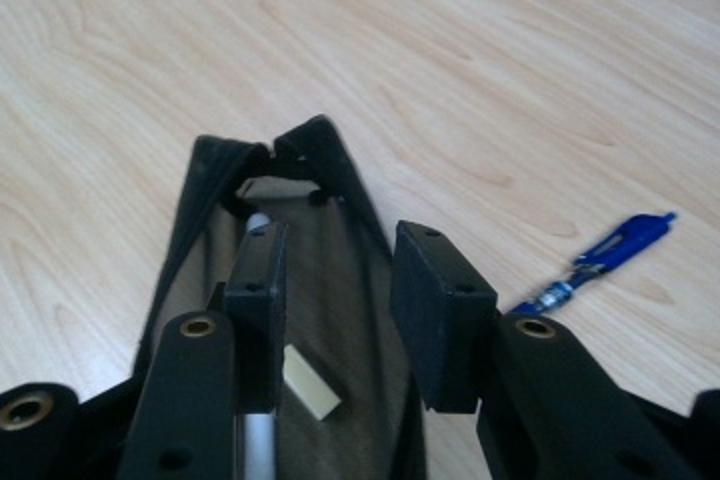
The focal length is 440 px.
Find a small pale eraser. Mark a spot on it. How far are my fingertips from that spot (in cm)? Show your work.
Where the fingertips would meet: at (331, 264), depth: about 11.2 cm
Small pale eraser: at (311, 387), depth: about 20.0 cm
Forward = object depth - fingertip depth = 20.0 - 11.2 = 8.8 cm
Right of the fingertips: about -0.3 cm
Down from the fingertips: about 6.1 cm
Distance = sqrt(forward^2 + right^2 + down^2) = sqrt(8.8^2 + (-0.3)^2 + 6.1^2) = 10.7 cm
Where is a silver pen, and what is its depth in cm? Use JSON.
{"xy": [257, 441], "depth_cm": 18.8}
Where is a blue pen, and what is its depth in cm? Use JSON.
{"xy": [599, 263], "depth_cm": 20.9}
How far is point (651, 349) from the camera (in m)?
0.200
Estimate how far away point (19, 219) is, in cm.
24.9
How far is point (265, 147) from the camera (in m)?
0.198
